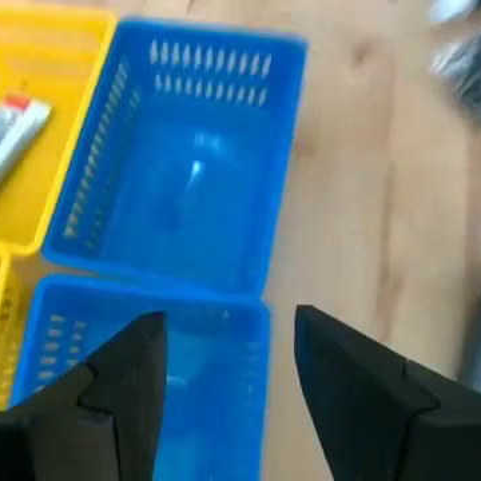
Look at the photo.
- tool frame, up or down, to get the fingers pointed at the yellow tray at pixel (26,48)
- Up.
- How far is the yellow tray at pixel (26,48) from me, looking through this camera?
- Approx. 287 millimetres.
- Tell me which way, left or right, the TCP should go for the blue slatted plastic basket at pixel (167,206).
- Left.
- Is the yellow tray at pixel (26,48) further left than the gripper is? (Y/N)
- Y.
